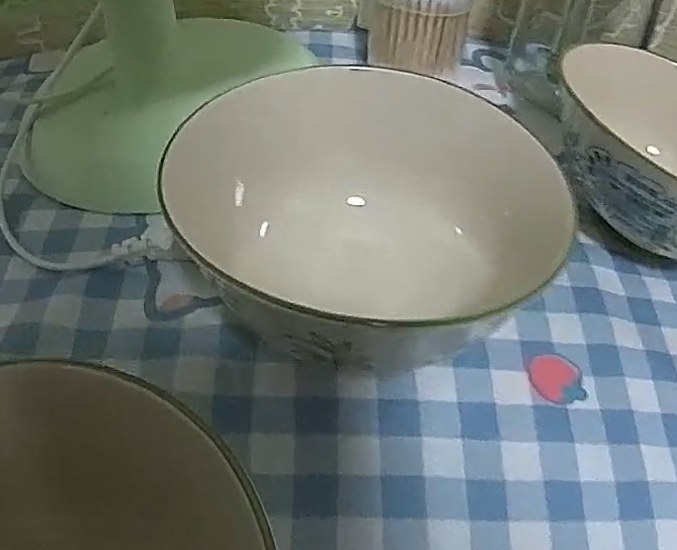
I'm checking: pixel (470, 488) further than 30 cm from the camera?
No.
From the camera, how far is pixel (218, 41) (centimetres)?
33.9
Between pixel (566, 220) and pixel (140, 258), which is further from where the shot was taken?
pixel (140, 258)
Say how far pixel (443, 163) is from pixel (218, 41). Answer in centimetres.
17.9
Checking: how far is pixel (416, 277) from my camera right now (centimetres)?
22.1
Distance from pixel (566, 220) to pixel (140, 258) (centimetres)?
16.5
